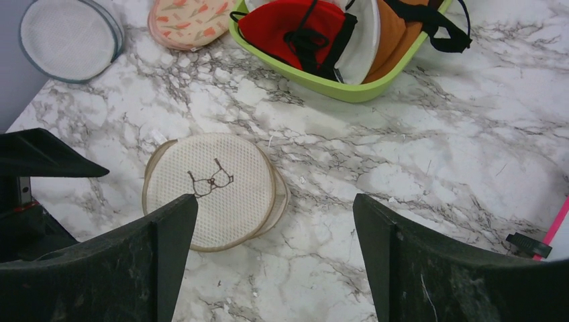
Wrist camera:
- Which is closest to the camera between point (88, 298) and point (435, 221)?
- Point (88, 298).
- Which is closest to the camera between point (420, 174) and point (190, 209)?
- Point (190, 209).
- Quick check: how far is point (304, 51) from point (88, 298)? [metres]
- 0.402 m.
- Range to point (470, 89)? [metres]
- 0.397 m.
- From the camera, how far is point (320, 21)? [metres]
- 0.375 m.
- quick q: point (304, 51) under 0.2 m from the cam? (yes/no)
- No.
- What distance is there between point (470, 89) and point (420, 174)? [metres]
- 0.142 m.
